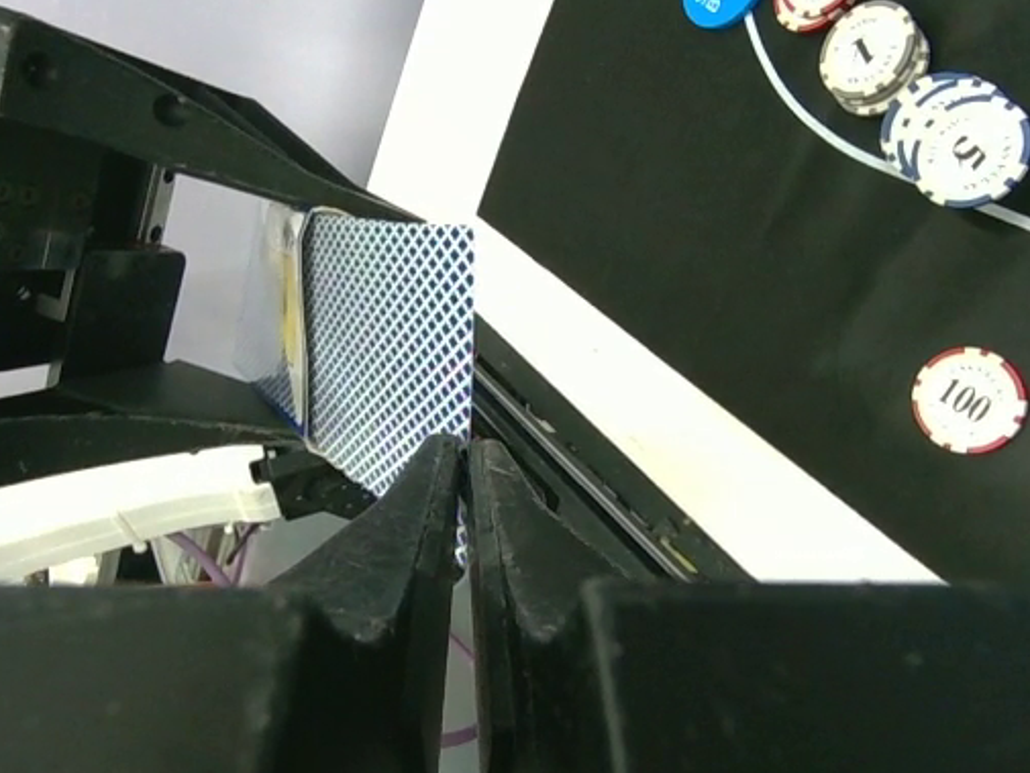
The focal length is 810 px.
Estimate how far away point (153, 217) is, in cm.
25.8
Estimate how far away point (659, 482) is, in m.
0.42
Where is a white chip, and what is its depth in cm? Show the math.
Pixel: (969, 396)
Opposite edges: (969, 347), (969, 453)
Size in pixels = 453 - 347 = 106 px
True size ≈ 4.0 cm
Depth = focal length · true size / size in pixels = 810 · 4.0 / 106 = 30.6 cm
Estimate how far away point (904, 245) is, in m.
0.32
